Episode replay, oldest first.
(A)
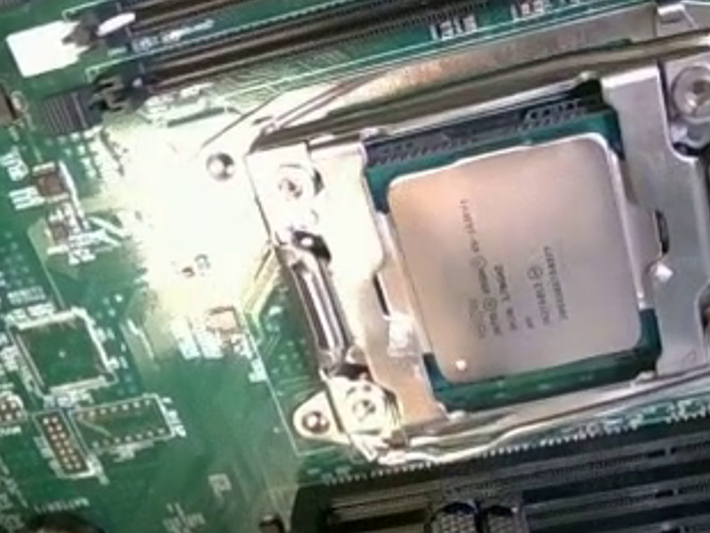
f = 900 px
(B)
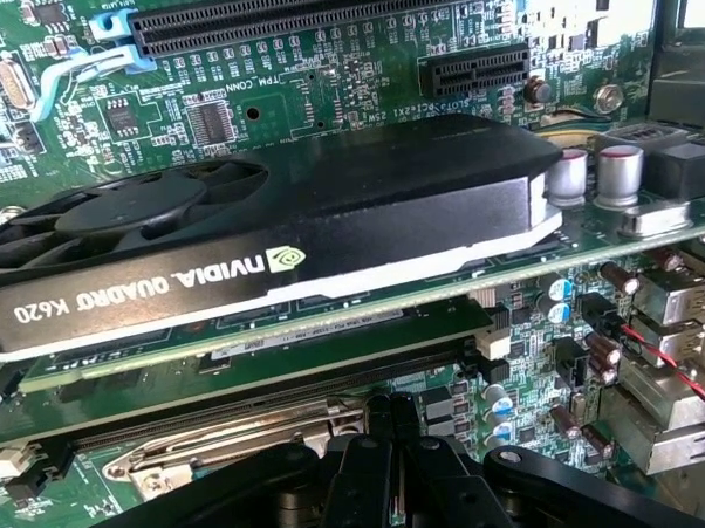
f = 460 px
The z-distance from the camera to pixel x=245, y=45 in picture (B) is 0.110 m.
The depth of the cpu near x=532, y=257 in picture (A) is 0.154 m.
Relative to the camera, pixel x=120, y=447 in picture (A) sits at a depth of 0.193 m.
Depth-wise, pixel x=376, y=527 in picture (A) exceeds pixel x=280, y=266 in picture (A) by 0.026 m.
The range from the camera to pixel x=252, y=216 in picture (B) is 0.061 m.
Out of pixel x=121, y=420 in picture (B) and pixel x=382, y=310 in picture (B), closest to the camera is pixel x=382, y=310 in picture (B).
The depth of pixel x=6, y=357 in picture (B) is 0.059 m.
